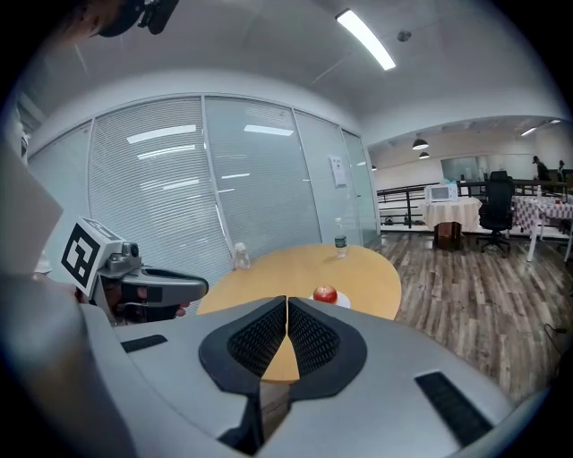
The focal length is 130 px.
Compare the depth of the apple at 325,293 and the surface at 245,154; which is closer to the camera?
apple at 325,293
Need the closer of the surface at 208,165 and the surface at 272,164 to the camera.
surface at 208,165
Estimate depth: the surface at 244,158. Use inches. Digits only.
44.5
Which is closer to the camera if you compare the surface at 289,232 and the surface at 240,323?
surface at 240,323
What's the depth to the surface at 232,199 in inches? Digits only.
42.9
